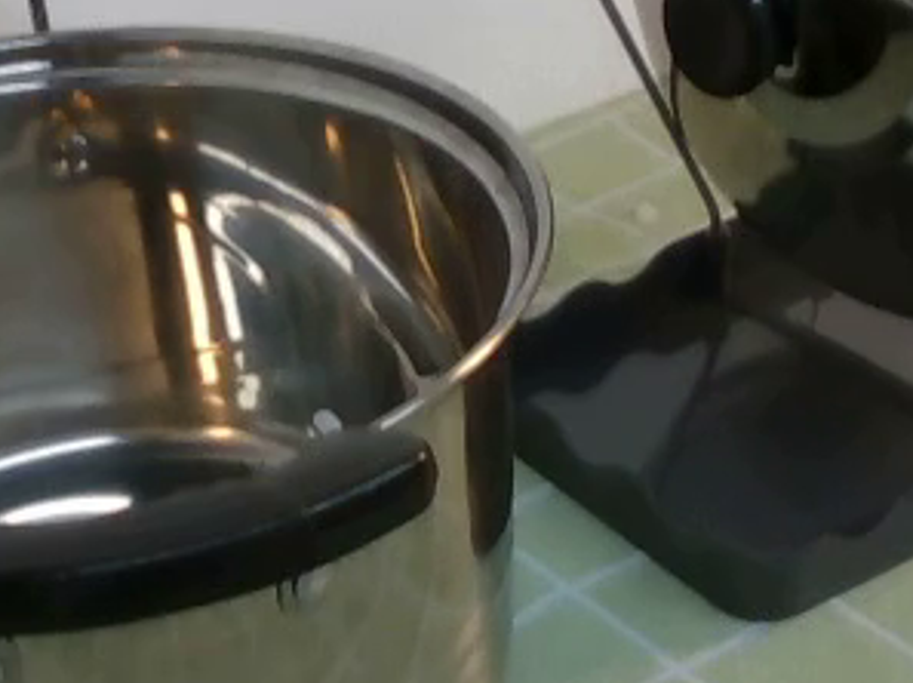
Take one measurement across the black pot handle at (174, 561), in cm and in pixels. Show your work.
Actual span ≈ 1.7 cm
Opposite edges: (159, 500), (186, 607)
Span in pixels = sqrt((186 - 159)^2 + (607 - 500)^2) = 110 px
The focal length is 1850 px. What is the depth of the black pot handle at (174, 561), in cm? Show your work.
Depth = focal length * actual span / span in pixels = 1850 * 1.7 / 110 = 28.6 cm
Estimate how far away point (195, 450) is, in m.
0.552
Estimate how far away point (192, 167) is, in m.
0.516
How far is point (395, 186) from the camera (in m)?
0.481
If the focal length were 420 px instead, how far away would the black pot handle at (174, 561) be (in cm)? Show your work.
Depth = focal length * actual span / span in pixels = 420 * 1.7 / 110 = 6.5 cm
